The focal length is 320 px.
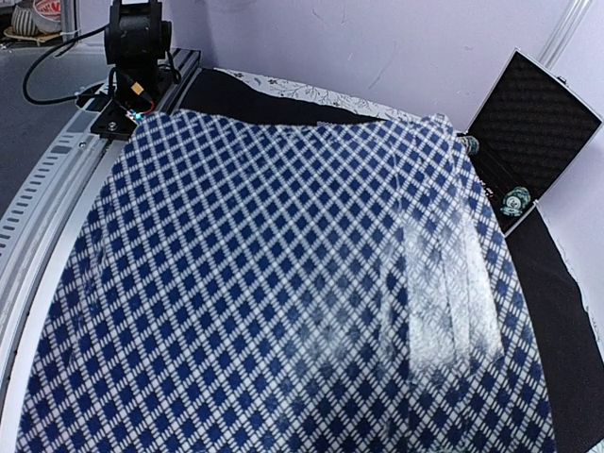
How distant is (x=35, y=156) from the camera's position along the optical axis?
0.991 ft

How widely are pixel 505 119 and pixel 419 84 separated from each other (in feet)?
0.706

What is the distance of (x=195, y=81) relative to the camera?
0.439 meters

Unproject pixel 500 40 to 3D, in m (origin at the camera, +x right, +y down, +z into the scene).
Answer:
(0.427, -0.399, 0.526)

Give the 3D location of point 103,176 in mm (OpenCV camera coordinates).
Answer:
(-228, -54, 316)

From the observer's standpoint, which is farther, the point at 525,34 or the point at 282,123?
the point at 525,34

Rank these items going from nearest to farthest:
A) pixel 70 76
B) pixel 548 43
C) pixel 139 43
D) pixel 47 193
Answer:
pixel 47 193
pixel 139 43
pixel 70 76
pixel 548 43

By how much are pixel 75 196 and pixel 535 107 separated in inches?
27.18

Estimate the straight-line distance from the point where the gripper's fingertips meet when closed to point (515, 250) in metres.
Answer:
0.475

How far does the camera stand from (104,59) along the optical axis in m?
0.470

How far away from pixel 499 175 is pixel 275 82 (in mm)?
450

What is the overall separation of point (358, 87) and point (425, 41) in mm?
179

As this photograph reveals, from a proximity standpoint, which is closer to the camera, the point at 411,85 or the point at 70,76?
the point at 70,76

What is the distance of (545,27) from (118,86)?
2.761 ft

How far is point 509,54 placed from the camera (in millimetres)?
549

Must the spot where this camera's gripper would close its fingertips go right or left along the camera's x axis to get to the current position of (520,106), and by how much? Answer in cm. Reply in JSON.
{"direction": "right", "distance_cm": 38.7}

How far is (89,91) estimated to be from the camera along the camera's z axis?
40.3 centimetres

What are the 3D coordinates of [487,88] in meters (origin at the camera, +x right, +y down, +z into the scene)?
(0.431, -0.319, 0.623)

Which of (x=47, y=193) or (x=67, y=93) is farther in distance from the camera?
(x=67, y=93)

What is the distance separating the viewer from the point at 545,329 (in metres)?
0.345

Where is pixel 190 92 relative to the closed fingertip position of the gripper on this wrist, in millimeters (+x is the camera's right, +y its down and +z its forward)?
(-166, -244, 326)

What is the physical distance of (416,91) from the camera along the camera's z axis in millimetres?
646

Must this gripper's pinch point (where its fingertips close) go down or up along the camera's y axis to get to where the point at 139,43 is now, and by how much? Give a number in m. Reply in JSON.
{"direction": "up", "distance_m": 0.268}

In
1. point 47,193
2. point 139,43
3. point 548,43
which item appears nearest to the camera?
point 47,193

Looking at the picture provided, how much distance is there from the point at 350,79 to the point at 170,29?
1.355 ft

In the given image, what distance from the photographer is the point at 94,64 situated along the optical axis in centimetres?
45.5

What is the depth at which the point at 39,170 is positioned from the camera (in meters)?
0.292
